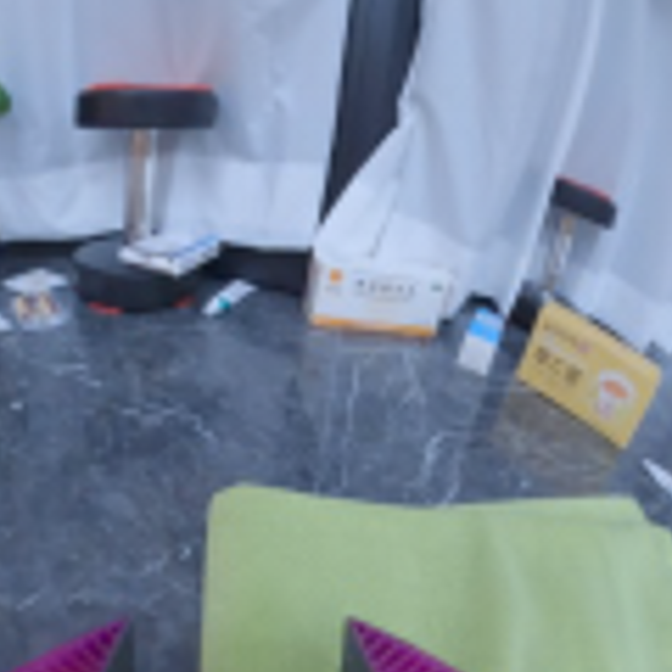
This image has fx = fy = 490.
> Which of the two, the point at 109,557 or the point at 215,64, is further from the camera?
The point at 215,64.
> Need to know the nearer one: the point at 210,327 or the point at 294,467.
The point at 294,467.
> For this image, determine the depth of the point at 624,473.
457 mm.
